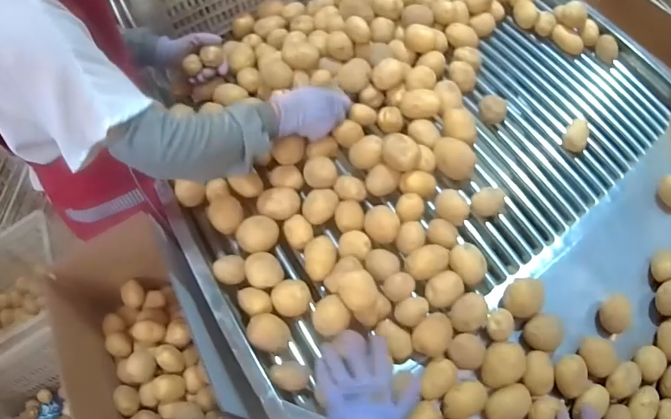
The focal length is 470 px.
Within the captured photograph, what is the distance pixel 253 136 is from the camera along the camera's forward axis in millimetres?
655

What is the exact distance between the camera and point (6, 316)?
1.20 metres

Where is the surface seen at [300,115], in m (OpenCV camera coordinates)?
(-0.053, -0.145, 0.709)

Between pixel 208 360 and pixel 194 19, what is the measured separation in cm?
72.3

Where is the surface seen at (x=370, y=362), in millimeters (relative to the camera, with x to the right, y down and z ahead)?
(49, 205, 599)

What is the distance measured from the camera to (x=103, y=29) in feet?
1.92

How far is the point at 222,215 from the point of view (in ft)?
2.48

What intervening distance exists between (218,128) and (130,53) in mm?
369

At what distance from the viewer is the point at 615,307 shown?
1.980 ft

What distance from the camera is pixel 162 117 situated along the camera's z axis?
1.887 ft

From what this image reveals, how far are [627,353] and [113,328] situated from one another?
94.8cm

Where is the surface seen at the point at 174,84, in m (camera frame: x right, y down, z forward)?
(-0.337, -0.262, 0.910)

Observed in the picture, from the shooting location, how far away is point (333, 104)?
2.377 feet

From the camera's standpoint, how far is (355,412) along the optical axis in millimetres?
543

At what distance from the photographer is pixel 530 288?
639 millimetres
